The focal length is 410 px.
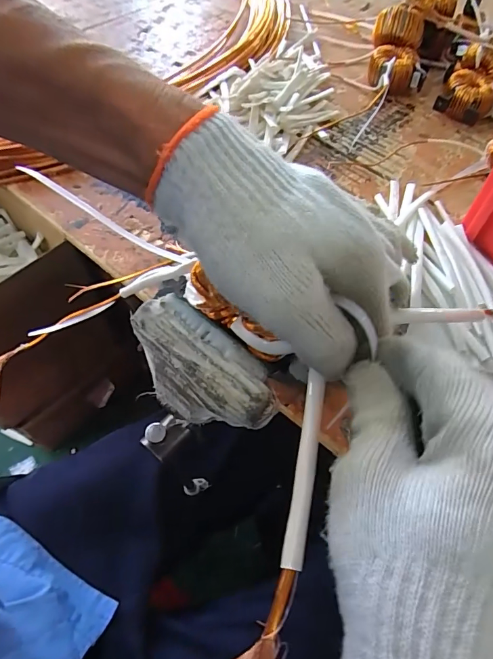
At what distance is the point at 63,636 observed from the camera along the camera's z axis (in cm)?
33.8

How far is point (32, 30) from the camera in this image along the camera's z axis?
0.586ft

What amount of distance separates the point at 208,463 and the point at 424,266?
0.343 meters

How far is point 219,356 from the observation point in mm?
247

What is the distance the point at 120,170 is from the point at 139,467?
37.7 cm

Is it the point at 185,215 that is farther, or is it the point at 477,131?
the point at 477,131

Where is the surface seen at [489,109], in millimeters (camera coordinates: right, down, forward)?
(364, -325, 621)

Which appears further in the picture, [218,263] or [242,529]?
[242,529]

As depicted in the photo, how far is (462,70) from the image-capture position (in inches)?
24.92

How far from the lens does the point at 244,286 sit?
174 millimetres

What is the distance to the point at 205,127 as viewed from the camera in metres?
0.176

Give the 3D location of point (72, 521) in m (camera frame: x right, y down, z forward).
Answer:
(-0.187, 0.208, 0.443)

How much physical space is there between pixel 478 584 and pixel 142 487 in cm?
42.1

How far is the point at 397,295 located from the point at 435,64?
0.669 meters

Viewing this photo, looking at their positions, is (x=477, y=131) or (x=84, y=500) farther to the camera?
(x=477, y=131)

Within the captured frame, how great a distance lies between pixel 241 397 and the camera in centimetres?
23.5

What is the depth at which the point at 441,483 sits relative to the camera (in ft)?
0.457

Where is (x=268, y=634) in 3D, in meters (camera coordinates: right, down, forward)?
(0.009, 0.130, 0.166)

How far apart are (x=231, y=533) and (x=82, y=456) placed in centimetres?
19.7

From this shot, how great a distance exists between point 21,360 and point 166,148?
2.782 ft

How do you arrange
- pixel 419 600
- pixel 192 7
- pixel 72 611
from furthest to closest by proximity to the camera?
pixel 192 7
pixel 72 611
pixel 419 600

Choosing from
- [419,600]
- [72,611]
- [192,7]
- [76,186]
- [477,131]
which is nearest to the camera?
[419,600]

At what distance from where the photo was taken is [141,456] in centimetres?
49.3
